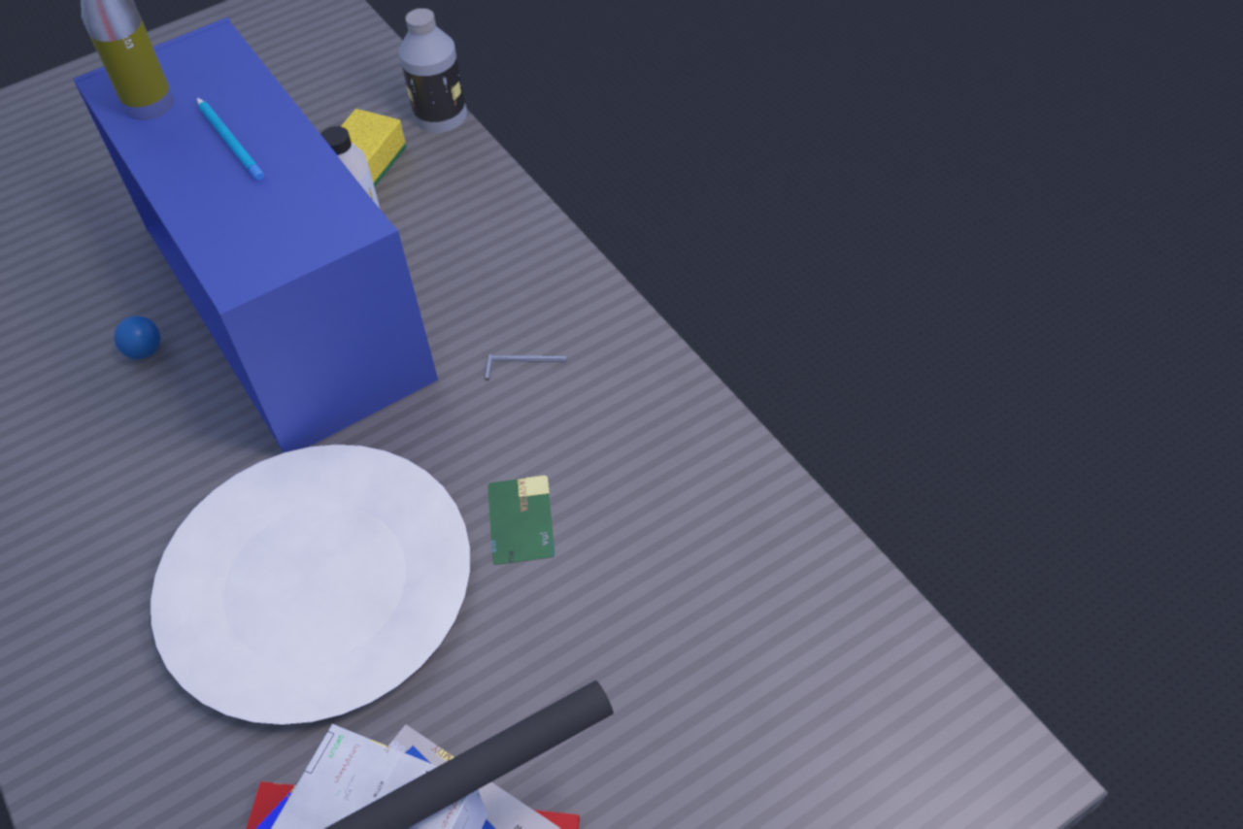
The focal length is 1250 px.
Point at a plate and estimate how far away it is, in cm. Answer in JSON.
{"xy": [310, 584], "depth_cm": 106.4}
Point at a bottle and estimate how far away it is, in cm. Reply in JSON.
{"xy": [431, 75], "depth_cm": 136.1}
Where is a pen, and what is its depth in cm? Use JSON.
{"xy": [230, 140], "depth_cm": 111.3}
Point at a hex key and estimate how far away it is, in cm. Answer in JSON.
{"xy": [519, 358], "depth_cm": 120.5}
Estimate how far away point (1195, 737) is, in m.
1.830
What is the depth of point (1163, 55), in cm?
278.3
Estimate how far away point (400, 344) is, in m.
1.137
